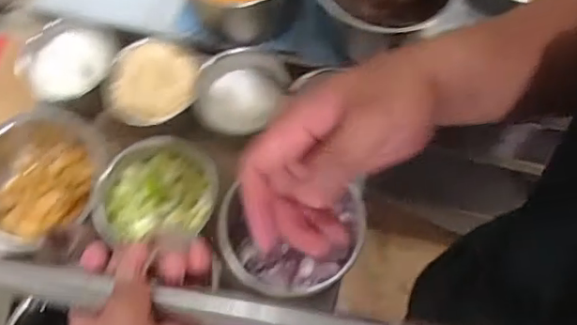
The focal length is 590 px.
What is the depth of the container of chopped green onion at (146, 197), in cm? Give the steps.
Opposite edges: (93, 193), (218, 193)
True size ≈ 15.3 cm
Size in pixels = 218 − 93 = 125 px
Distance from the camera = focal length × true size / size in pixels = 590 × 15.3 / 125 = 72.2 cm
